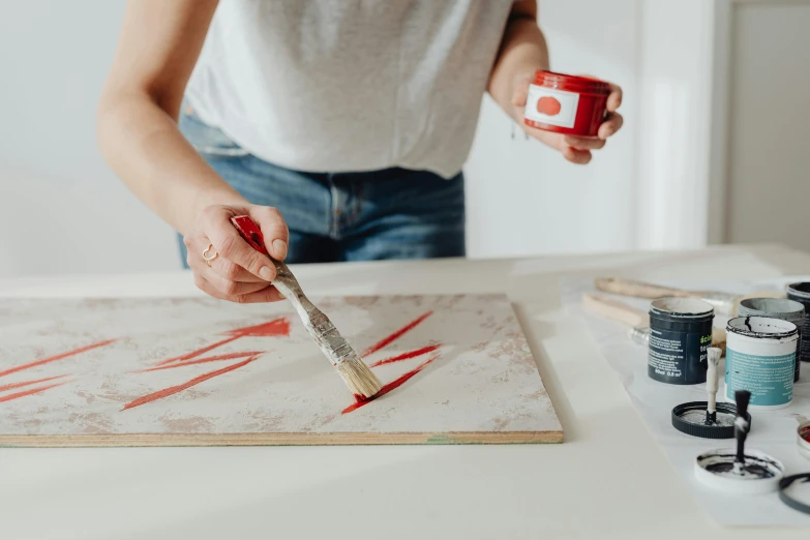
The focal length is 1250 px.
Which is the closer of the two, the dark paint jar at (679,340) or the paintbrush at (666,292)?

The dark paint jar

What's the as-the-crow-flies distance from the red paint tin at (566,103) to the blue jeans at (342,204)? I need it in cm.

Approximately 36.2 cm

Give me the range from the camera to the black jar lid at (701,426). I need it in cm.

Approximately 95.7 cm

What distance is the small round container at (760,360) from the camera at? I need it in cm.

Approximately 99.9 cm

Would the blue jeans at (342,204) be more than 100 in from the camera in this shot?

Nope

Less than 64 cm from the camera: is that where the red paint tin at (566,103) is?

Nope

